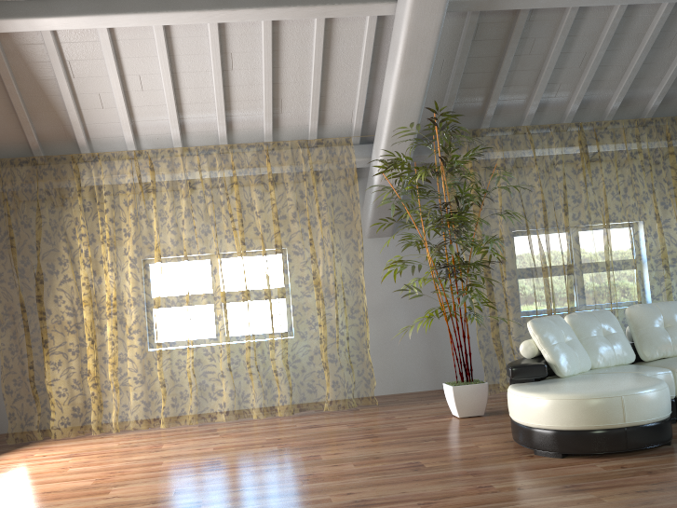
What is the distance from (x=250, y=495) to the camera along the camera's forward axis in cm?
453

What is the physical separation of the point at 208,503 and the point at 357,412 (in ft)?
10.4

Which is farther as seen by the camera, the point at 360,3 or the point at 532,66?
the point at 532,66

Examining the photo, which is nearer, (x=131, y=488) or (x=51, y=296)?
(x=131, y=488)

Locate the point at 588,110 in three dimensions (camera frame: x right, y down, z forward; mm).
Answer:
(2499, -1431, 8238)

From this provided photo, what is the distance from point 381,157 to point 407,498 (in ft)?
12.9

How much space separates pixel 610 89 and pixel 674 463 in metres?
4.56

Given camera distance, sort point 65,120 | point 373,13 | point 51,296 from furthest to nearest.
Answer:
point 51,296 → point 65,120 → point 373,13

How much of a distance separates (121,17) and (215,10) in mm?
690

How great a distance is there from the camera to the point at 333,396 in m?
13.7

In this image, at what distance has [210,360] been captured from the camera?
14.9 meters

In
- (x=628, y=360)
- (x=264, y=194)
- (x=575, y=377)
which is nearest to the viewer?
(x=575, y=377)

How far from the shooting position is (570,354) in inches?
219

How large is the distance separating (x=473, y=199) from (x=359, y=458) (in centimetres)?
228

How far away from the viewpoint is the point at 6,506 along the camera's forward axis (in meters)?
4.79

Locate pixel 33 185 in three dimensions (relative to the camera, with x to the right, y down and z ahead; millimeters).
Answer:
(-5918, -1322, 16033)

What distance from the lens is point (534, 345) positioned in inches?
221

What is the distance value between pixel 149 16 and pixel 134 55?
749mm

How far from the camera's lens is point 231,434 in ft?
22.3

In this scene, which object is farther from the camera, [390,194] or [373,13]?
[390,194]

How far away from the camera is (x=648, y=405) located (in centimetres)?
473

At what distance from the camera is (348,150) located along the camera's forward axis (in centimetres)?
1412

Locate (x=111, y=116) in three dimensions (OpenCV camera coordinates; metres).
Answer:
(-2.04, -1.23, 7.40)
